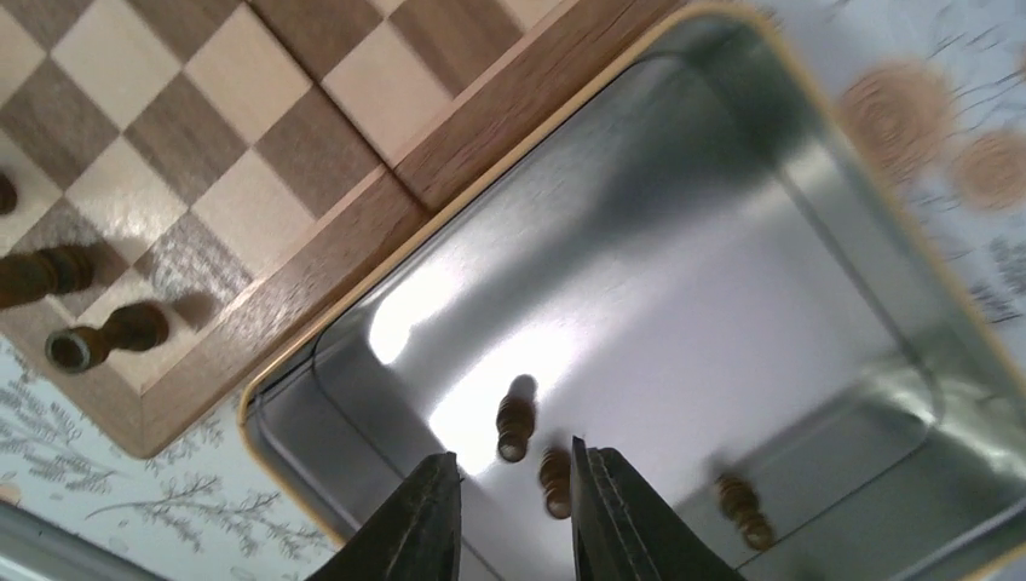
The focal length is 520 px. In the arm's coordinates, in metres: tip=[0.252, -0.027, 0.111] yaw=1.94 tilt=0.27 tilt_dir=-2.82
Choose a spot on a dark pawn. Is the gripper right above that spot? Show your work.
Dark pawn: at (133, 332)
Where the gripper would land: (526, 339)
Error right in the picture ≈ -0.127 m
Error up in the picture ≈ 0.012 m
Picture right, in the arm's axes = (cos(yaw), sin(yaw)) = (cos(1.94), sin(1.94)) = (-0.361, 0.933)
Picture up, in the arm's axes = (-sin(yaw), cos(yaw)) = (-0.933, -0.361)
Move = error right × picture right + error up × picture up = -0.127 × (-0.361, 0.933) + 0.012 × (-0.933, -0.361) = (0.035, -0.123) m
Target = tip + move = (0.252, -0.027) + (0.035, -0.123) = (0.287, -0.150) m
Length of the move = √(0.035² + (-0.123)²) = 0.128 m
Lined up (within 0.02 m)? 0.128 ≥ 0.02, so no
